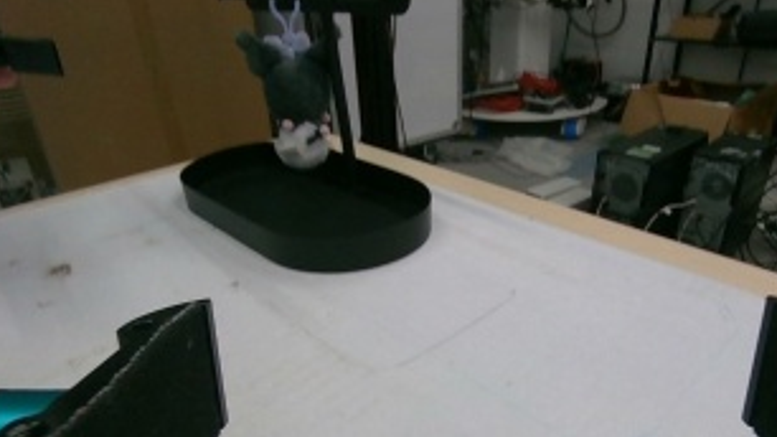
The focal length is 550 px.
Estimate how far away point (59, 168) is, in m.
1.799
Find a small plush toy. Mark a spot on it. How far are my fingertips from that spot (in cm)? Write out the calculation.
Where the fingertips would meet: at (468, 328), depth ≈ 11.2 cm
Small plush toy: at (288, 62), depth ≈ 49.8 cm
Ahead = object depth − fingertip depth = 49.8 − 11.2 = 38.6 cm
Right of the fingertips ≈ -13.2 cm
Down from the fingertips ≈ -21.8 cm
Distance = √(ahead² + right² + down²) = √(38.6² + (-13.2)² + (-21.8)²) = 46.3 cm
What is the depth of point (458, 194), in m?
0.560
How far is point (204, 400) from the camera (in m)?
0.084
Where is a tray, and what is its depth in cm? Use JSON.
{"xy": [336, 217], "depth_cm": 51.8}
